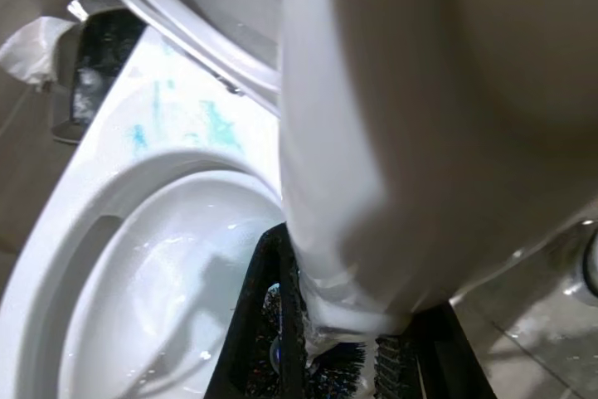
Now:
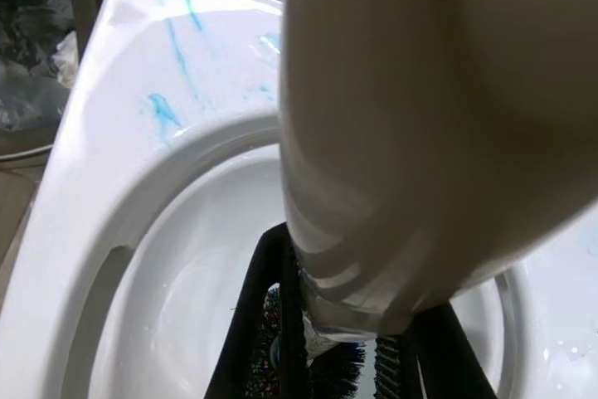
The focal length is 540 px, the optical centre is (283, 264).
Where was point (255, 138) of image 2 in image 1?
[204, 164]
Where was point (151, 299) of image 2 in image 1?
[132, 257]
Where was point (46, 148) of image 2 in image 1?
hidden
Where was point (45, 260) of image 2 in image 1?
[59, 213]
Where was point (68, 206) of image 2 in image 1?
[78, 183]
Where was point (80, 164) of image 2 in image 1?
[90, 159]
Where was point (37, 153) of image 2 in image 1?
hidden
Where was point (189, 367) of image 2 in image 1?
[152, 311]
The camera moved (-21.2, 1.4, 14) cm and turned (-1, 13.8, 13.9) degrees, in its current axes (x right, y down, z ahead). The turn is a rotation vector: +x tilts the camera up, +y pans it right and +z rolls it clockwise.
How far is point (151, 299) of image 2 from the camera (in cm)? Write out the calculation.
Match in image 1: (132, 257)
Lens distortion: small
With the camera's turn undone = (132, 257) rotated by (1, -13.8, -13.9) degrees = (-18, 304)
Shift in x = -18 - 151 = -169 px
Pixels from centre = -18 - 283 = -301 px
Depth = (focal length * move right - pixels from centre * move ahead) / shift = (540 * (-21.2) - (-301) * 14) / (-169) = (-11448 - (-4214)) / (-169) = -7234 / (-169) = 42.8 cm
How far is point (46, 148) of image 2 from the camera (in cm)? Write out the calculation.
Match in image 1: hidden, so can't triangulate
Depth by eye: about 48.4 cm
